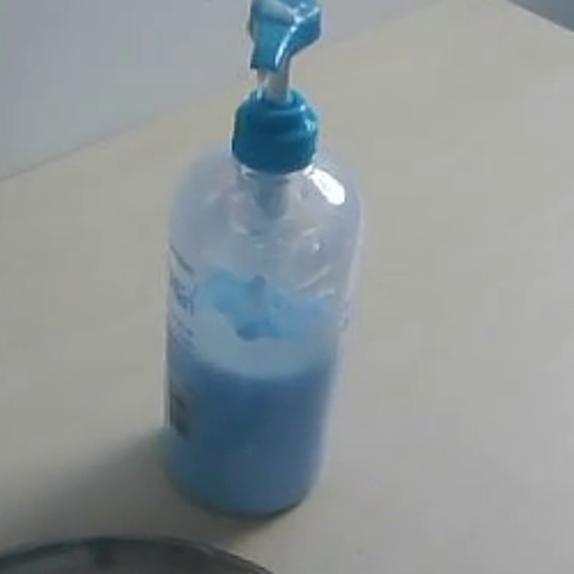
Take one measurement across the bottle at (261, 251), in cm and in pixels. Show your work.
Physical span ≈ 7.9 cm
Edge pixels: (174, 239), (353, 264)
Span in the image = √((353 - 174)² + (264 - 239)²) = 181 px
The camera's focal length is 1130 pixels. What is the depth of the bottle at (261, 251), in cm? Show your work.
Distance = focal length × physical span / span in the image = 1130 × 7.9 / 181 = 49.3 cm
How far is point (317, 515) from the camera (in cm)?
58.2
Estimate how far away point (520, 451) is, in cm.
62.1
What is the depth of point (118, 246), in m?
0.742
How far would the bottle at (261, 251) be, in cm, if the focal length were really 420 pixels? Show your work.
Distance = focal length × physical span / span in the image = 420 × 7.9 / 181 = 18.3 cm
